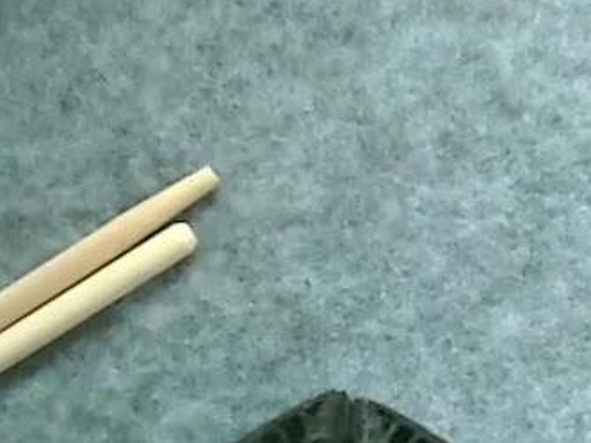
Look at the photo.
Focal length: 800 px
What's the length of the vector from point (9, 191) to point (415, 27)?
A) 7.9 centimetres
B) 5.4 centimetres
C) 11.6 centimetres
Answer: A
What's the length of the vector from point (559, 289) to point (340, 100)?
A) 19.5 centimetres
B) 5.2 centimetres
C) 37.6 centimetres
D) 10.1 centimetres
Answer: B
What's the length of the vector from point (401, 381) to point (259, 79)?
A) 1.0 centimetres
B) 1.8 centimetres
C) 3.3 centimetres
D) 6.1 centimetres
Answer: D
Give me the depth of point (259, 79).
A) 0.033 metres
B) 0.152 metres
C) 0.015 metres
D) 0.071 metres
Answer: B
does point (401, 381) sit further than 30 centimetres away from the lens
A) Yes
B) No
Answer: B
